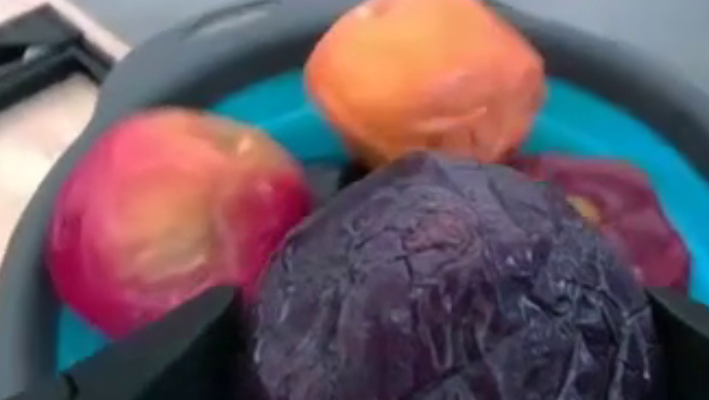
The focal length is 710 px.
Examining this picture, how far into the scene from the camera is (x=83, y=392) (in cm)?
7.2

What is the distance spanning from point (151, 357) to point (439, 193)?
0.04 metres

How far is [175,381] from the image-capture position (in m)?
0.08

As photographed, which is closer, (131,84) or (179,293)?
(179,293)

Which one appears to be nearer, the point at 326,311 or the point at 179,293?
the point at 326,311

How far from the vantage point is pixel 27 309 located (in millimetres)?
171

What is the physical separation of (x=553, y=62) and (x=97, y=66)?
43.3 centimetres

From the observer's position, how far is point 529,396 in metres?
0.08

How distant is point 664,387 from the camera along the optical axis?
9.2 cm

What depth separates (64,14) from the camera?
60.5cm

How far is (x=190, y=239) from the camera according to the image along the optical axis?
6.03 inches

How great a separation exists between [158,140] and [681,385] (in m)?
0.12

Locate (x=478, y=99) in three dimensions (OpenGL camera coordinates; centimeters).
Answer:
(3.0, 2.4, -17.3)

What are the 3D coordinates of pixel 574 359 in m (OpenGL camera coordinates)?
(0.026, -0.019, -0.083)

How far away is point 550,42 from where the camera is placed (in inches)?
8.89

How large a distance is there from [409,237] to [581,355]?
2.5cm

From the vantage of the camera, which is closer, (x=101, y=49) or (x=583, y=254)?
(x=583, y=254)

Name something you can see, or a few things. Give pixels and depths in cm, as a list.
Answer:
- dark purple fruit (308,368): 8.4 cm
- orange fruit (424,73): 17.0 cm
